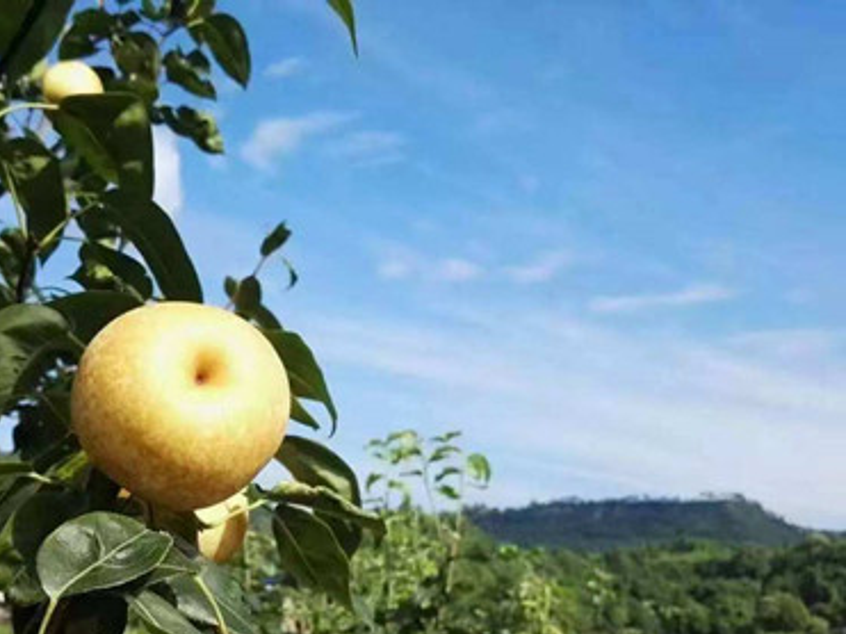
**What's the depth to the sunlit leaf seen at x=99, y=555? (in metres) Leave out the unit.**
0.64

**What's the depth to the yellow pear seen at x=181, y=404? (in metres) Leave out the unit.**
0.70

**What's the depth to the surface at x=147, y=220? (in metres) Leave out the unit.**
0.78

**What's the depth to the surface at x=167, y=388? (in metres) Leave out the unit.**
0.70

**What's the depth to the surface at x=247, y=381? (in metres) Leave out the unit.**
0.71

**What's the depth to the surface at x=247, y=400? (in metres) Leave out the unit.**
0.71

